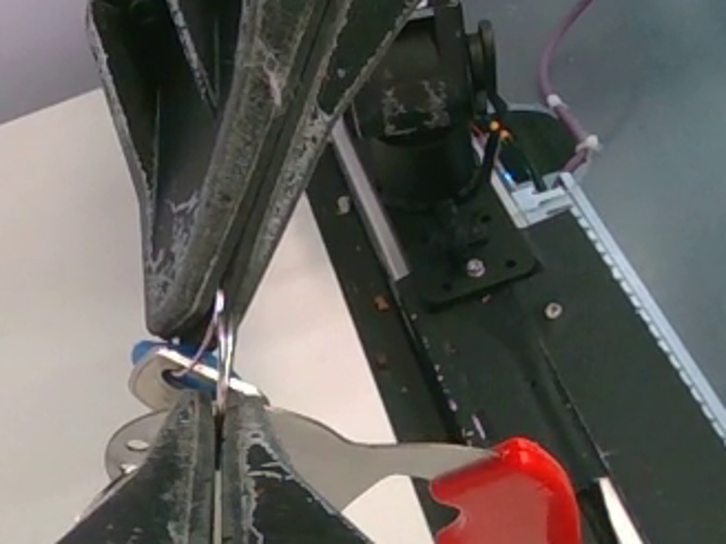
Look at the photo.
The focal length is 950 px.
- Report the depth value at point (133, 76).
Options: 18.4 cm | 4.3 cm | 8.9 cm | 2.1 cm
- 18.4 cm
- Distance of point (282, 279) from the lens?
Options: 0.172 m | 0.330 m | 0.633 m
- 0.633 m
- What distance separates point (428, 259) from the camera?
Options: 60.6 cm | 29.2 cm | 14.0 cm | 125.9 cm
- 60.6 cm
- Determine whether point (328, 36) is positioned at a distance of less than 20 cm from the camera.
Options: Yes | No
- Yes
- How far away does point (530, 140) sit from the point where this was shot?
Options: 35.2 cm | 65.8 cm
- 65.8 cm
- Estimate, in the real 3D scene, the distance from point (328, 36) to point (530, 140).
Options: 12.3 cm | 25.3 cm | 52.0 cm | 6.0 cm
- 52.0 cm
